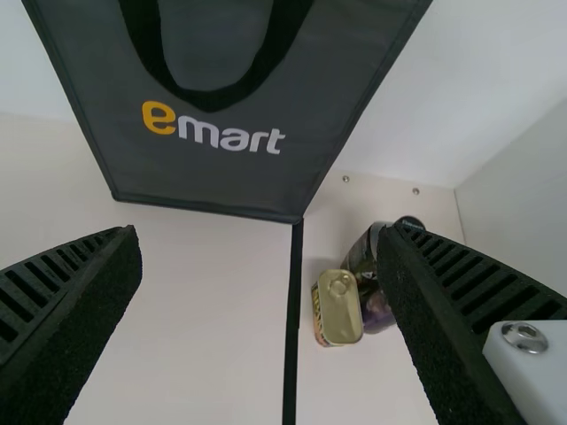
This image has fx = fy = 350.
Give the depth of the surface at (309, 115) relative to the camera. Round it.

0.35 meters.

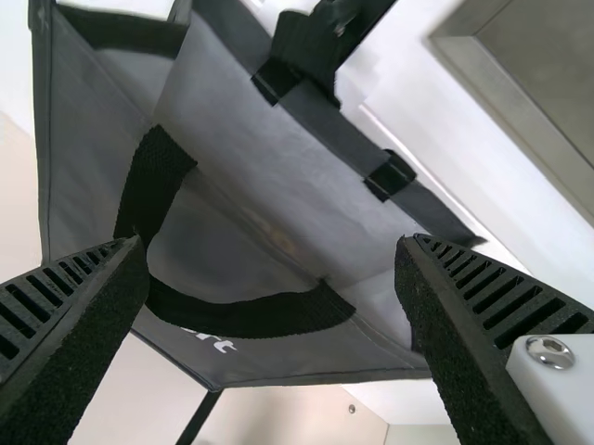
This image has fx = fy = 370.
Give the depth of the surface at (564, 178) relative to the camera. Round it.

0.41 meters.

